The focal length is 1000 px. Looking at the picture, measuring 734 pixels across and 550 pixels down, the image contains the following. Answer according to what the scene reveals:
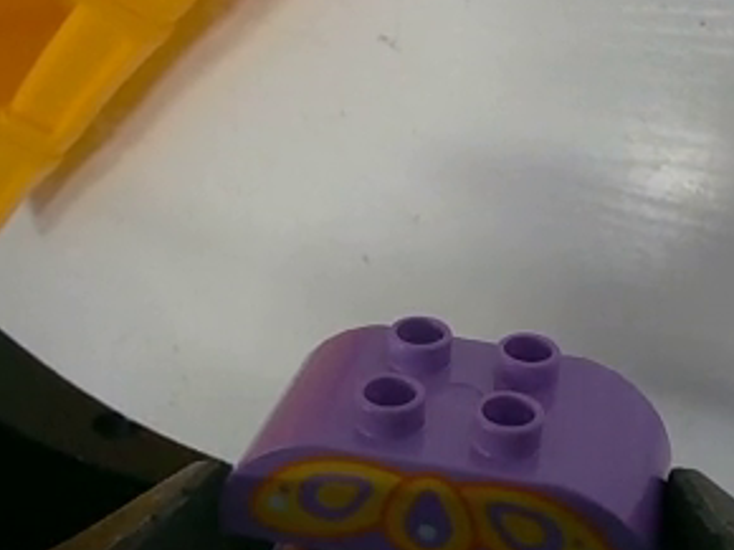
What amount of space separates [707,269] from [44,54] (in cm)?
26.1

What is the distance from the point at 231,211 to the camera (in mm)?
408

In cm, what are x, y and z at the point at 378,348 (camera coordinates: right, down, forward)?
(0.2, 1.2, 16.4)

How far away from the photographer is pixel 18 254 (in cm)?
58.6

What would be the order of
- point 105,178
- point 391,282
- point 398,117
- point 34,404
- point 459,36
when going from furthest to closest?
point 105,178 → point 391,282 → point 398,117 → point 459,36 → point 34,404

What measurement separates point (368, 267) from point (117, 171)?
0.17 metres

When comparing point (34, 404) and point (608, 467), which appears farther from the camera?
point (34, 404)

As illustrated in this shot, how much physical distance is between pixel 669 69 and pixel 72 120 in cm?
26.0

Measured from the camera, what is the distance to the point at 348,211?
1.157ft

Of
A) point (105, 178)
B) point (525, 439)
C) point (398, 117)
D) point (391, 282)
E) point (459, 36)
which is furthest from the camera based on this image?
point (105, 178)

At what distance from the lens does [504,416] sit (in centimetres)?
14.5

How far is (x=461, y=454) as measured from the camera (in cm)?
13.9

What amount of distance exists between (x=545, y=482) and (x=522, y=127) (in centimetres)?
16.7

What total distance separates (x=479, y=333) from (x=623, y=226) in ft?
0.23

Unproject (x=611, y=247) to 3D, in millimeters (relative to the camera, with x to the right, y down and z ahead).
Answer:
(67, -8, 271)

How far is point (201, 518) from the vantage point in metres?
0.12

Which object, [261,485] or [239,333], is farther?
[239,333]

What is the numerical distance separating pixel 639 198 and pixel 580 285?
0.03 m

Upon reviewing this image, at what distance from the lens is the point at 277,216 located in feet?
1.27

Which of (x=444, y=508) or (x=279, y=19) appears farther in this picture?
(x=279, y=19)

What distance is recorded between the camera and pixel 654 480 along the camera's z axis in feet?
0.46

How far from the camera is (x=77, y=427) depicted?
0.20 m

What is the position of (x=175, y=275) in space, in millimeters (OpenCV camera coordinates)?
(-84, 1, 457)
